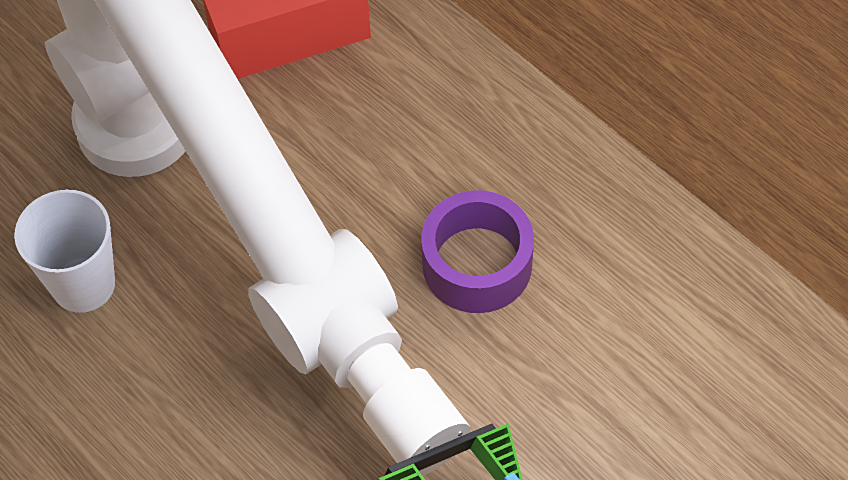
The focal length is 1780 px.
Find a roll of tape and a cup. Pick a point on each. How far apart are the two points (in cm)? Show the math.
Roll of tape: pixel (477, 216), depth ≈ 163.1 cm
Cup: pixel (68, 243), depth ≈ 161.8 cm
Gap in the image plane ≈ 37.3 cm
Depth gap = 163.1 − 161.8 = 1.3 cm
Straight-line distance = √(gap in the image plane² + depth gap²) = √(37.3² + 1.3²) = 37.3 cm
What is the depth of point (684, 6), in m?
2.94
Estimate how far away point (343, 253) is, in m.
1.48
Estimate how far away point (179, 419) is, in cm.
156.1
